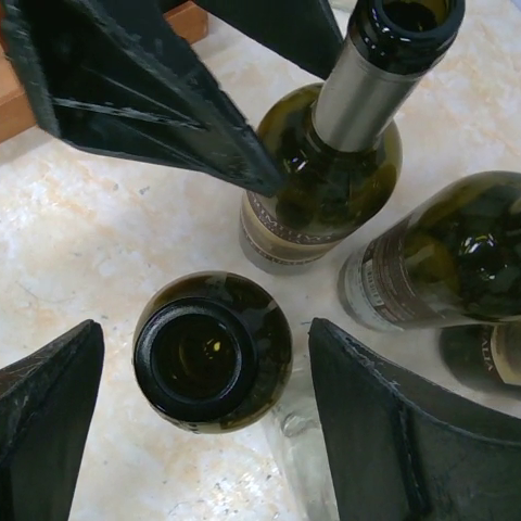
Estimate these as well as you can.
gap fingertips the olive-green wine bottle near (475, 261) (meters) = 0.131
